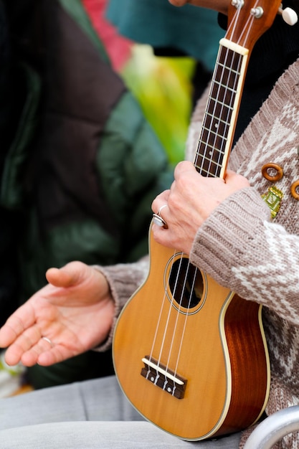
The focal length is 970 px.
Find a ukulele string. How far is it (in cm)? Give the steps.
Pixel: (181, 257)
Endpoints: (158, 375), (239, 11)
Apparent size = sqrt((239 - 158)^2 + (375 - 11)^2) = 373 px
Real size ≈ 38.6 cm
Distance from the camera = focal length * real size / apparent size = 970 * 38.6 / 373 = 100.4 cm
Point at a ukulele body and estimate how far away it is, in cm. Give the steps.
Pixel: (191, 353)
Endpoints: (150, 237), (231, 432)
Apparent size = sqrt((231 - 150)^2 + (432 - 237)^2) = 211 px
Real size ≈ 21.3 cm
Distance from the camera = focal length * real size / apparent size = 970 * 21.3 / 211 = 97.9 cm
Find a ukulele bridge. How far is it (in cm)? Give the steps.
Pixel: (163, 377)
Endpoints: (142, 361), (184, 392)
Apparent size = sqrt((184 - 142)^2 + (392 - 361)^2) = 52 px
Real size ≈ 5.4 cm
Distance from the camera = focal length * real size / apparent size = 970 * 5.4 / 52 = 100.7 cm
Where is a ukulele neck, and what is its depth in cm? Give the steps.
Pixel: (221, 110)
Endpoints: (209, 176), (234, 44)
Apparent size = sqrt((234 - 209)^2 + (176 - 44)^2) = 134 px
Real size ≈ 13.3 cm
Distance from the camera = focal length * real size / apparent size = 970 * 13.3 / 134 = 96.3 cm
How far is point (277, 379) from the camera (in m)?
0.974
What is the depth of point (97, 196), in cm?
148.4
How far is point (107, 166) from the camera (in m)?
1.468
